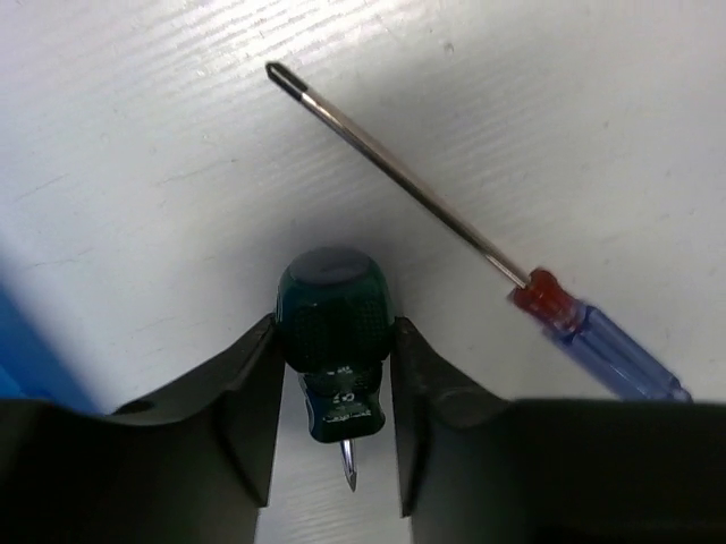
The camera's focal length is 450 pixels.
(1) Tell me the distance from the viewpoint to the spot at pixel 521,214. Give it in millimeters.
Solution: 134 millimeters.
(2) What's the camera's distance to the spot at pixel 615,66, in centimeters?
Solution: 11.6 centimeters.
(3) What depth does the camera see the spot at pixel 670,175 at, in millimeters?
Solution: 128 millimeters.
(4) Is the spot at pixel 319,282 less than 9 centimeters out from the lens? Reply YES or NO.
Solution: NO.
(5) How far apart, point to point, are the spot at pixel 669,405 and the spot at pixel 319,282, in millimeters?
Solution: 96 millimeters.
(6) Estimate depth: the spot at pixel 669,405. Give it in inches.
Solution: 1.3 inches.
